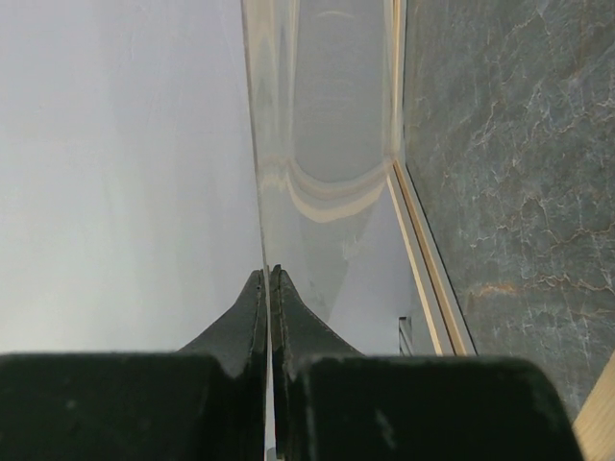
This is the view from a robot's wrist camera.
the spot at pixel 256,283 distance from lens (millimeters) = 124
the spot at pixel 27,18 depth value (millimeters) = 563
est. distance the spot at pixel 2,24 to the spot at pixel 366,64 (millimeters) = 529
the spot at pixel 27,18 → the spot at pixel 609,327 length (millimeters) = 736
